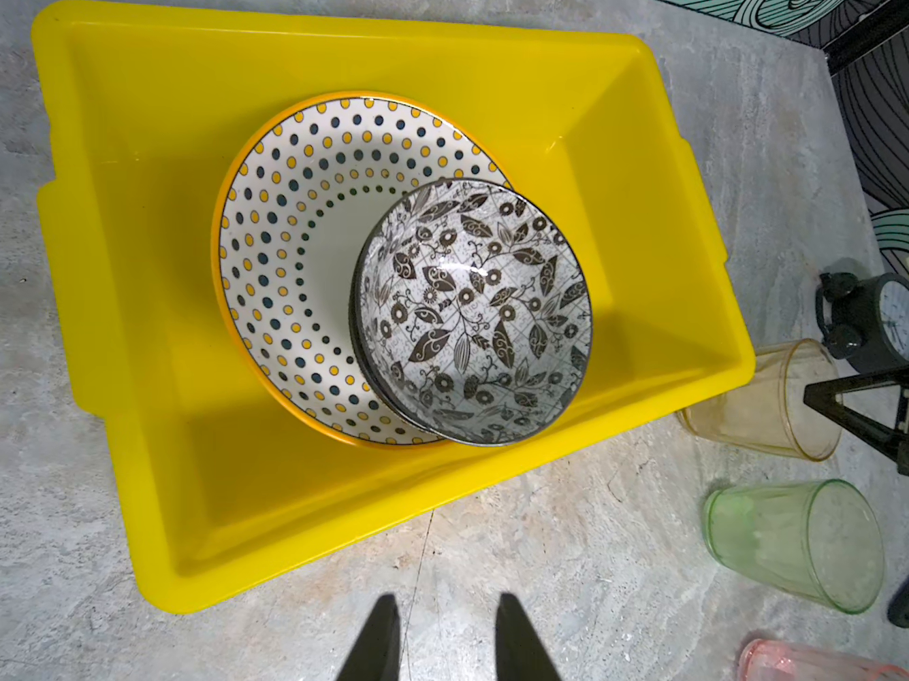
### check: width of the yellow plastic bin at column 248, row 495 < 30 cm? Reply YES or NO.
YES.

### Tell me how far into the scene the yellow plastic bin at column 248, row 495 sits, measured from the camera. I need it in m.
0.265 m, roughly.

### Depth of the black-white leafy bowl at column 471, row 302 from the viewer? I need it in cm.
Roughly 25.9 cm.

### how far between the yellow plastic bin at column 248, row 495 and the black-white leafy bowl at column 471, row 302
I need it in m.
Roughly 0.165 m.

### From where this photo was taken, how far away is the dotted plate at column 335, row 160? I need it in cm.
Its depth is about 28.9 cm.

